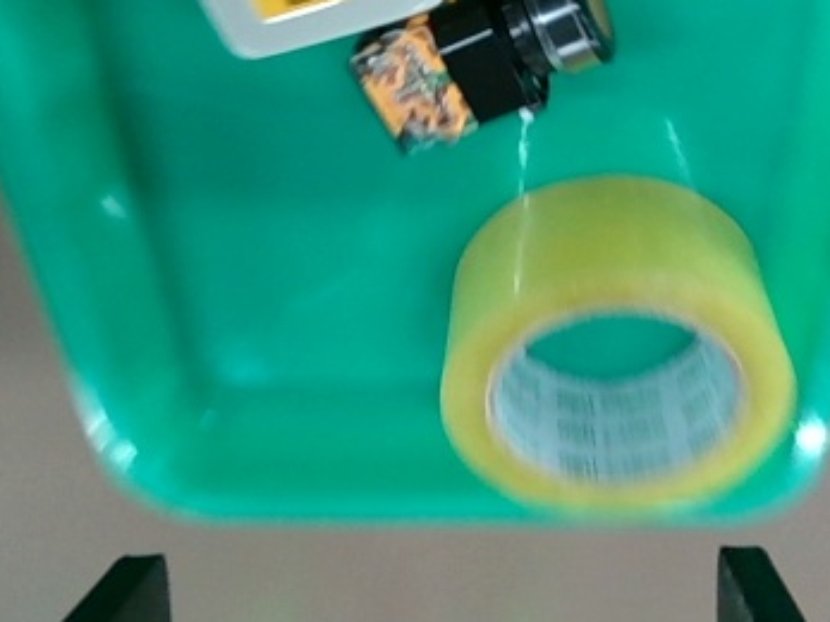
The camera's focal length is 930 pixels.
Q1. How far in front of the tool tip does the small black knob at pixel [481, 65] sit along the approach axis, ignoring sideways offset, in cm? Roughly is fine. Spell it out.
A1. nine centimetres

Q2. What lateral and vertical jog brings the TCP onto the line toward the small black knob at pixel [481, 65], in cm? Roughly is fine. Spell it out.
A2. right zero centimetres, up ten centimetres

